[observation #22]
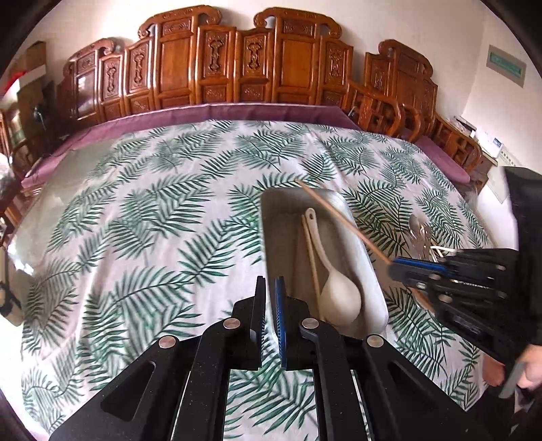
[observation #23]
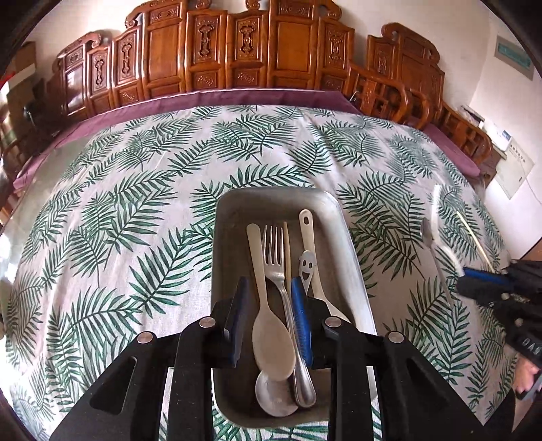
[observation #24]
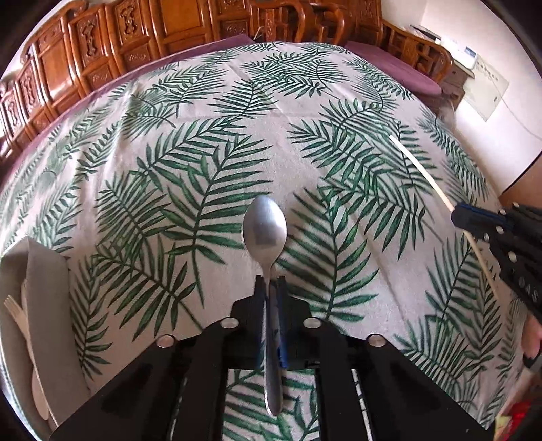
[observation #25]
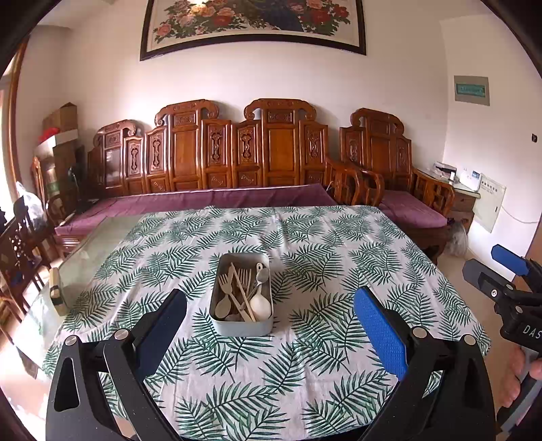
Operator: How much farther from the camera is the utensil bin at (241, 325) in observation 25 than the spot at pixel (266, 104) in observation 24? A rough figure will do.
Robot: 13 cm.
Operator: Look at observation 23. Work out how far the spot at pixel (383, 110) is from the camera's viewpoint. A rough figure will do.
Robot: 68 cm.
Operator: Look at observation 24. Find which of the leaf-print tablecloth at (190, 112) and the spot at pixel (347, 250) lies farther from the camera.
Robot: The leaf-print tablecloth at (190, 112).
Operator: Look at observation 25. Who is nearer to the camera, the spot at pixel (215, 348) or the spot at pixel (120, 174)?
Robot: The spot at pixel (215, 348).
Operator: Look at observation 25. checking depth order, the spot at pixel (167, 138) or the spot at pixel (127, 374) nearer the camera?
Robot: The spot at pixel (127, 374).
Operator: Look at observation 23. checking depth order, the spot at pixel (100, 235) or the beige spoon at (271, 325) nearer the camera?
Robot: The beige spoon at (271, 325).
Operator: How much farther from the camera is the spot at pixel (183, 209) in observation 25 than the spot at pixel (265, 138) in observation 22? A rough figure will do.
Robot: 66 cm.
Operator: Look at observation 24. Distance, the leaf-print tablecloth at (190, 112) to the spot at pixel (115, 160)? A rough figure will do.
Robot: 10 cm.
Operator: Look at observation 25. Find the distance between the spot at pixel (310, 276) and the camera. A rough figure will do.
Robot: 52 cm.
